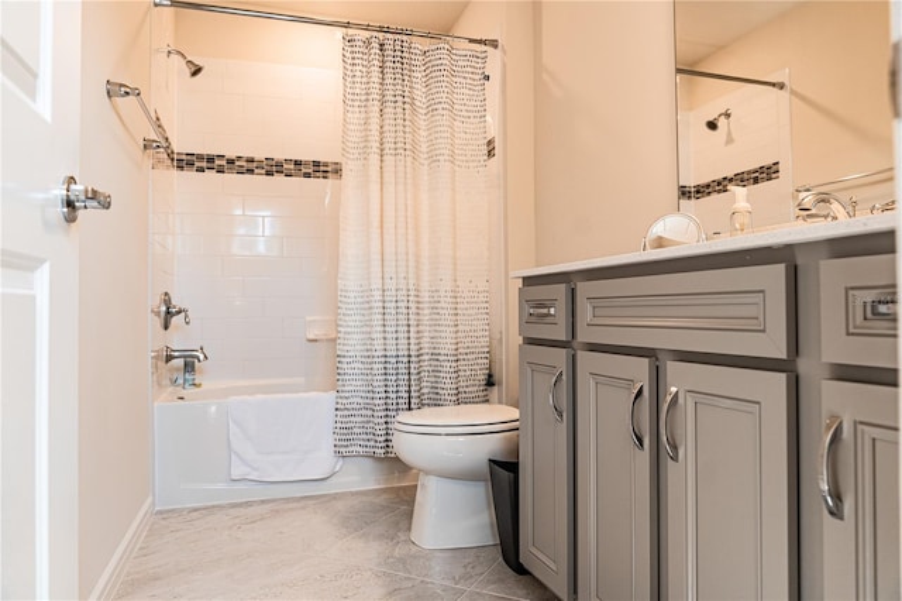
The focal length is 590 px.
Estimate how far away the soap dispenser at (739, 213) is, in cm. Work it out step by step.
Opposite edges: (739, 186), (741, 233)
Physical size ≈ 12.5 cm
Size in the image = √((741 - 739)² + (233 - 186)²) = 47 px
Distance = focal length × physical size / size in the image = 590 × 12.5 / 47 = 156.9 cm
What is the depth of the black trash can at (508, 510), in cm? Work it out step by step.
Opposite edges: (503, 461), (513, 571)
Physical size ≈ 33.6 cm
Size in the image = √((513 - 503)² + (571 - 461)²) = 110 px
Distance = focal length × physical size / size in the image = 590 × 33.6 / 110 = 180.2 cm
